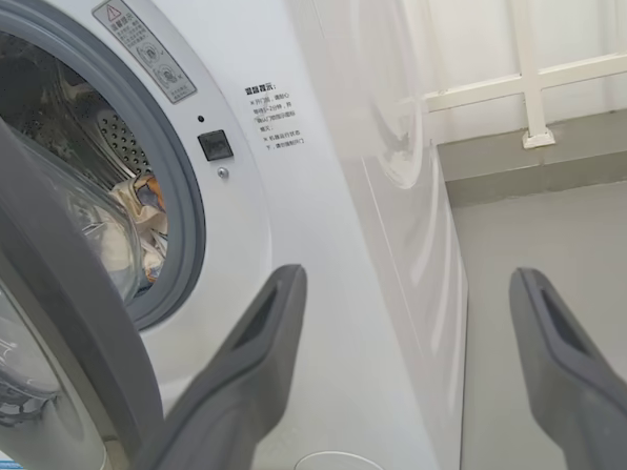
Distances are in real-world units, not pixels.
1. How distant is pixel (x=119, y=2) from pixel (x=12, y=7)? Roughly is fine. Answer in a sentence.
They're about 8cm apart.
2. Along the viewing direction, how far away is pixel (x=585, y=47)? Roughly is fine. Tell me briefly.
Roughly 97cm.
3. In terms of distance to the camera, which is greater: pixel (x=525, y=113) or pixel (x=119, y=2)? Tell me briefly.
Looks like pixel (x=525, y=113).
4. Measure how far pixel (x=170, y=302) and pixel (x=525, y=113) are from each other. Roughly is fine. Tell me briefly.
About 91cm.
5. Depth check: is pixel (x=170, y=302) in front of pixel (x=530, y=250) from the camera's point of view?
Yes
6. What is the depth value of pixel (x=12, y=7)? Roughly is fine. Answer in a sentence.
That's 37cm.
